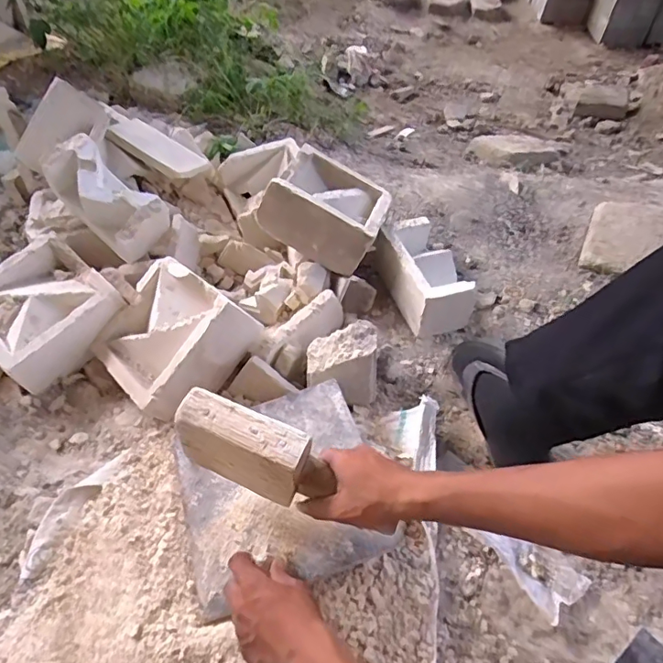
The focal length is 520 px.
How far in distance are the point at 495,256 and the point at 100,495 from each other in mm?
808

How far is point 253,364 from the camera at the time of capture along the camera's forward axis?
2.552ft

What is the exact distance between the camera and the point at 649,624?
62.0 centimetres

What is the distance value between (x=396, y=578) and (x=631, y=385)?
349 mm

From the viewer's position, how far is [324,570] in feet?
1.958

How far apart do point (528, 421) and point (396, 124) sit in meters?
1.463

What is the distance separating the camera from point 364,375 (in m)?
0.774

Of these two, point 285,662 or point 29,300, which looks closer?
point 285,662

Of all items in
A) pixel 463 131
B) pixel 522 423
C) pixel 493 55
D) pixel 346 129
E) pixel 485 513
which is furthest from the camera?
pixel 493 55

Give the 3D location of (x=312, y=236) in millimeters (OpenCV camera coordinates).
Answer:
(-33, -165, 909)

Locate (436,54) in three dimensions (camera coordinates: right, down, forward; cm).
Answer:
(44.0, -116.4, 218.8)

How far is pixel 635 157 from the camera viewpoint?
1.606 metres

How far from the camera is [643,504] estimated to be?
36.2 centimetres

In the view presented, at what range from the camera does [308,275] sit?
91.5 cm

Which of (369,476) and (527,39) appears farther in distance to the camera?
(527,39)

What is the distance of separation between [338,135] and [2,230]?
82.2 centimetres

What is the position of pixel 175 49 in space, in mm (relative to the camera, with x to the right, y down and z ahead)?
(-464, -837, 1549)

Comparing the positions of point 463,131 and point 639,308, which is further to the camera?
point 463,131

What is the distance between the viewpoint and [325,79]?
6.382 ft

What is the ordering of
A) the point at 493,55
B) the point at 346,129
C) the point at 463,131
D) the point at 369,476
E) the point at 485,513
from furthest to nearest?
1. the point at 493,55
2. the point at 463,131
3. the point at 346,129
4. the point at 369,476
5. the point at 485,513

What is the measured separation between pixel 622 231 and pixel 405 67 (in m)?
1.465

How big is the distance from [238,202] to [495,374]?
0.663m

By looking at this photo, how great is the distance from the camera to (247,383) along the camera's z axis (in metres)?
0.793
